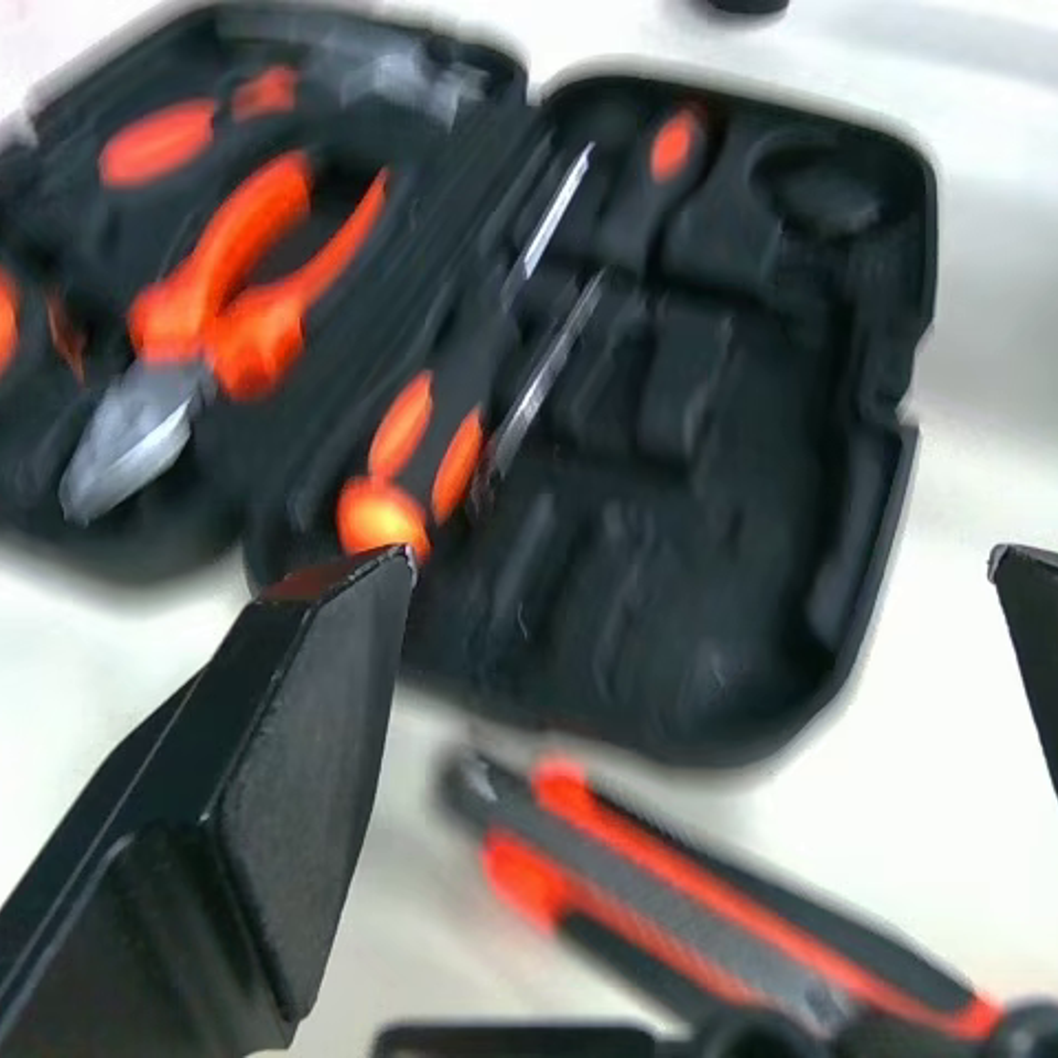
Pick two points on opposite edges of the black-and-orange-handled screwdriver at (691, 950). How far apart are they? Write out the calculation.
Actual size ≈ 2.5 cm
Endpoints: (664, 1001), (736, 867)
Size in the image = √((736 − 664)² + (1001 − 867)²) = 152 px
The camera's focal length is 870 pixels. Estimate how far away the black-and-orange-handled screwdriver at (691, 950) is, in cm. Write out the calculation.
Distance from the camera = focal length × actual size ÷ size in the image = 870 × 2.5 ÷ 152 = 14.3 cm
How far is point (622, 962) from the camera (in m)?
0.15
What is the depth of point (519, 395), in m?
0.19
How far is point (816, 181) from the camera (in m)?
0.23
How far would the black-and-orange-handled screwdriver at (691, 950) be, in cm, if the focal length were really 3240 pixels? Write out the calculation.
Distance from the camera = focal length × actual size ÷ size in the image = 3240 × 2.5 ÷ 152 = 53.3 cm
